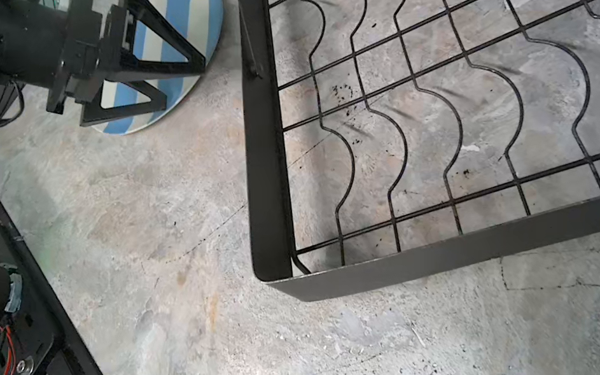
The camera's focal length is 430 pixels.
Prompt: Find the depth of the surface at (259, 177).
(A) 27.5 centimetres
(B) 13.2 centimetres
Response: A

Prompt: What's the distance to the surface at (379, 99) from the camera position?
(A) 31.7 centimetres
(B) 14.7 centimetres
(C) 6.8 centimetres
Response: A

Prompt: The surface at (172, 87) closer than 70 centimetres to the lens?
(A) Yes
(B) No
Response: A

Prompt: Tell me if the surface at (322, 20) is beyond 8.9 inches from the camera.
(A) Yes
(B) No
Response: A

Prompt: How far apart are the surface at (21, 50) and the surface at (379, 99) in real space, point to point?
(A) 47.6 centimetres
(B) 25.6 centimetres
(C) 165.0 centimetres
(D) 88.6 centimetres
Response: B

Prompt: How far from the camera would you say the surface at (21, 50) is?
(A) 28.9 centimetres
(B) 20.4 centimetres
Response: A

